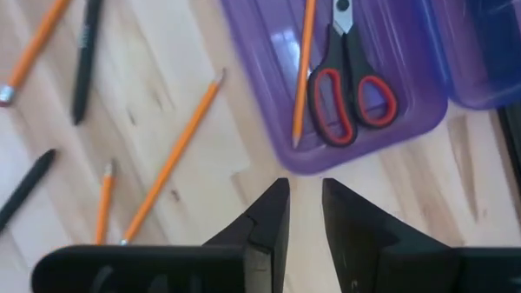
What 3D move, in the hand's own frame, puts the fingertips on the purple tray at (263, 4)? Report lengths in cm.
left 2.4 cm, up 7.9 cm, forward 16.2 cm

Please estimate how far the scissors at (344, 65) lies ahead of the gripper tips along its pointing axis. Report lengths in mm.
148 mm

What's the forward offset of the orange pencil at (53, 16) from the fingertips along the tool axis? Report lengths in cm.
15.0 cm

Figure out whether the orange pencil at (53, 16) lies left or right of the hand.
left

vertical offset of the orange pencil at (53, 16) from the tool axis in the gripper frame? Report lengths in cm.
up 6.9 cm

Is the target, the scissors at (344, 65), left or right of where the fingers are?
right

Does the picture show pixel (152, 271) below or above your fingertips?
below

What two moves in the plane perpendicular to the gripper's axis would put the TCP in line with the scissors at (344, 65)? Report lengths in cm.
right 4.3 cm, up 3.1 cm

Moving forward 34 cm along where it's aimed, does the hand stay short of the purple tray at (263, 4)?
no

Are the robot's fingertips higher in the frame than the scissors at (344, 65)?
no

